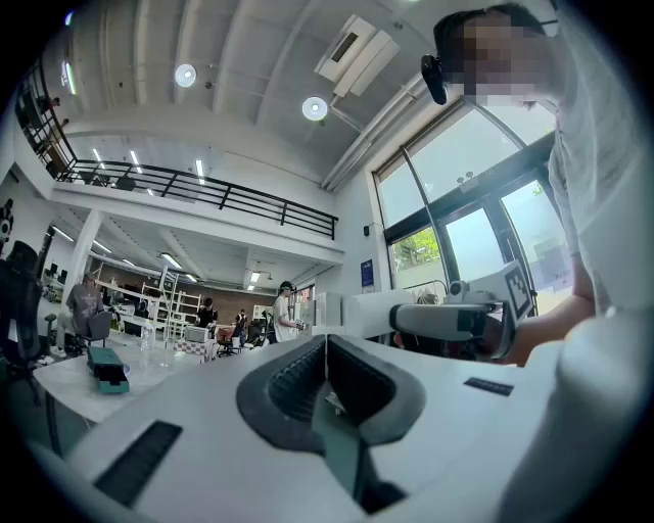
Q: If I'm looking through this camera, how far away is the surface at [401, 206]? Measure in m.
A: 2.589 m.
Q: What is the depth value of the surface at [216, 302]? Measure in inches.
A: 212.8 in.
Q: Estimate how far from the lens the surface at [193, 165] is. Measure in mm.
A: 3859 mm.
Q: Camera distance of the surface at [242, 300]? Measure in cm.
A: 591.8 cm.
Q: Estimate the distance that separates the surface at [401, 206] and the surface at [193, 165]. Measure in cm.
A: 650.9 cm.
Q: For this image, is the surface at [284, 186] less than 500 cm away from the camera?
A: Yes.
